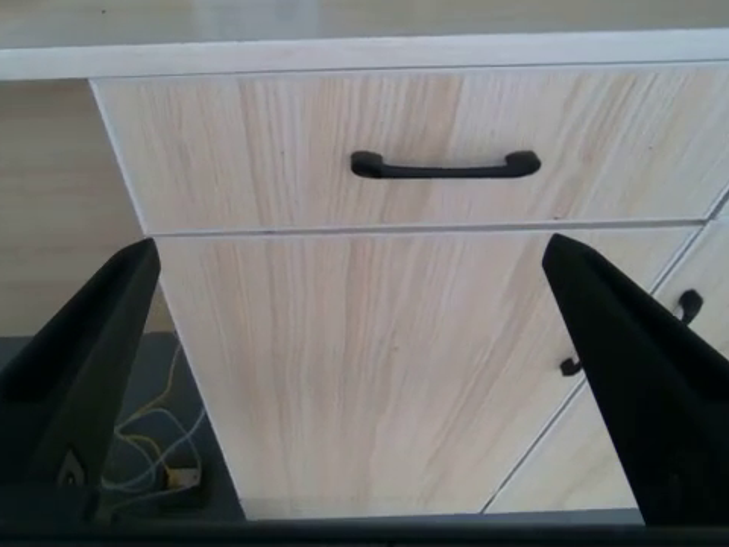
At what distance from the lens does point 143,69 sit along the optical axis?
28.1 cm

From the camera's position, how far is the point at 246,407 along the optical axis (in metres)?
0.620

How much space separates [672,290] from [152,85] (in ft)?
1.728

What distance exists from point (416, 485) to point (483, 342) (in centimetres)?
44.6

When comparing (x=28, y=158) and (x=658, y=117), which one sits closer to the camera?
(x=658, y=117)

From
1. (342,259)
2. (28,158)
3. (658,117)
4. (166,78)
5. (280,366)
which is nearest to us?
(166,78)

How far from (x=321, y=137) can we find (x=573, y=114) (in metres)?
0.177

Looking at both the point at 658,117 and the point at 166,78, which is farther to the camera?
the point at 658,117

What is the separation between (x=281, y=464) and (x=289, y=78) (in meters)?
0.640

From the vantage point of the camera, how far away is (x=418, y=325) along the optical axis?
545 millimetres

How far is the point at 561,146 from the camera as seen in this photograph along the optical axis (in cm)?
38.0

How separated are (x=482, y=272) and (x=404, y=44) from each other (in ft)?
0.814

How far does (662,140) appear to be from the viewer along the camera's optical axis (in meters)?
0.392

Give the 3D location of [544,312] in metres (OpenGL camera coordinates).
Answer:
(0.187, -0.041, -0.542)

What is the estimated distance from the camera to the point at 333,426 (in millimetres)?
692

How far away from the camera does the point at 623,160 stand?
40.3 centimetres

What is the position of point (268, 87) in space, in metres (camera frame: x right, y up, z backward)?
(-0.060, 0.115, -0.300)

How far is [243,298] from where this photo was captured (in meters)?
0.471

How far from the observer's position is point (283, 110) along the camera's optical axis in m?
0.315

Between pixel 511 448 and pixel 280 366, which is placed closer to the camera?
pixel 280 366

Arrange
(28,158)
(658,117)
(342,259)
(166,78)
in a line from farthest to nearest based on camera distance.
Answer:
(28,158) > (342,259) > (658,117) > (166,78)

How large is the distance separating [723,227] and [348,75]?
39.2 centimetres

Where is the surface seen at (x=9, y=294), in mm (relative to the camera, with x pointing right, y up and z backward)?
(-804, -47, -1039)
